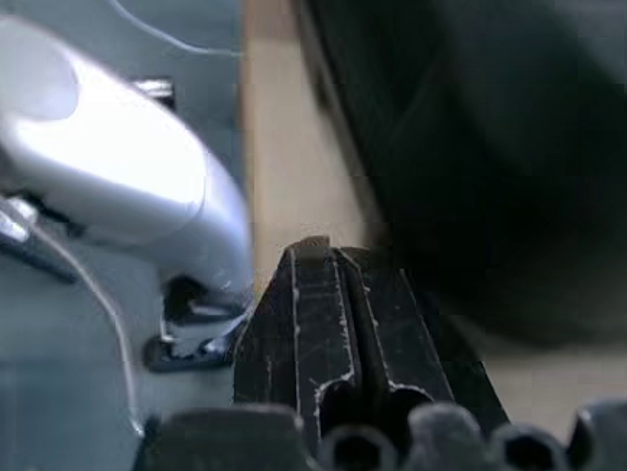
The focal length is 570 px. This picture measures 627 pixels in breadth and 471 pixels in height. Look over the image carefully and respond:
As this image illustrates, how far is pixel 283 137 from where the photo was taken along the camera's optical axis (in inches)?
4.90

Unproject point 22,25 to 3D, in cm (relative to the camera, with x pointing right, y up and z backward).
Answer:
(-16.9, 12.3, -32.6)

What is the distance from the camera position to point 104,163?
34.8 cm

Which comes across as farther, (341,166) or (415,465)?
(341,166)

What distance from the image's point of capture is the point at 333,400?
6.3cm

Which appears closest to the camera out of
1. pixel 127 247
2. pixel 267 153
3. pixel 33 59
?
pixel 267 153

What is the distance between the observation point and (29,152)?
12.21 inches

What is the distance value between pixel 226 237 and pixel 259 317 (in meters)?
0.390

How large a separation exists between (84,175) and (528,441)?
325 mm

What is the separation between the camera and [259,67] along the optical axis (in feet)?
0.440

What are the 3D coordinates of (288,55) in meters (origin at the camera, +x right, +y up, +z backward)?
(-0.006, 0.043, -0.137)

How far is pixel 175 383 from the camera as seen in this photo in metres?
0.894

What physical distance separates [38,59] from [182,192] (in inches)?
4.77

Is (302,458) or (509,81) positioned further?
(509,81)

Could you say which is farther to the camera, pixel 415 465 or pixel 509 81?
pixel 509 81

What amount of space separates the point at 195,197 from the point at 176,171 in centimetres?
2.5

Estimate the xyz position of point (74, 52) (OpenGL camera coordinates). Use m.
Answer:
(-0.149, 0.114, -0.351)

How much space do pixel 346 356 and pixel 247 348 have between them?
1.3 centimetres

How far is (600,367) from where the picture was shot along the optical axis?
10.6cm

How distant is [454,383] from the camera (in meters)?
0.065

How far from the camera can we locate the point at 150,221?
15.22 inches

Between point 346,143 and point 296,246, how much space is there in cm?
3.3

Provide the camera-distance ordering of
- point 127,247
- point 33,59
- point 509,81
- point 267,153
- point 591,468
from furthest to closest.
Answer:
1. point 127,247
2. point 33,59
3. point 267,153
4. point 509,81
5. point 591,468
